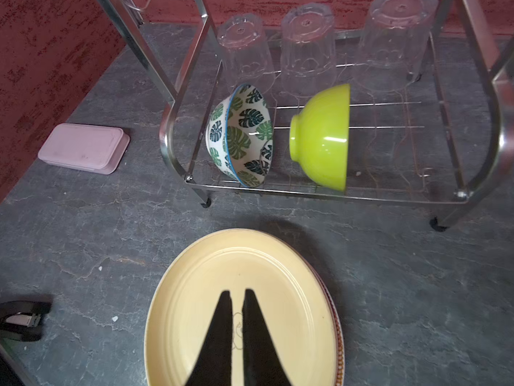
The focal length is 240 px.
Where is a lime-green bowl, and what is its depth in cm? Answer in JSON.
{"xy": [318, 145], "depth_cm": 25.2}
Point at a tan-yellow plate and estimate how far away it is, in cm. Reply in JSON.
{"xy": [234, 260], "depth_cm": 30.4}
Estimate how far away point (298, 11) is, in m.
0.330
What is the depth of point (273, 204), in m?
0.365
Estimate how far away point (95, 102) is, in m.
0.613
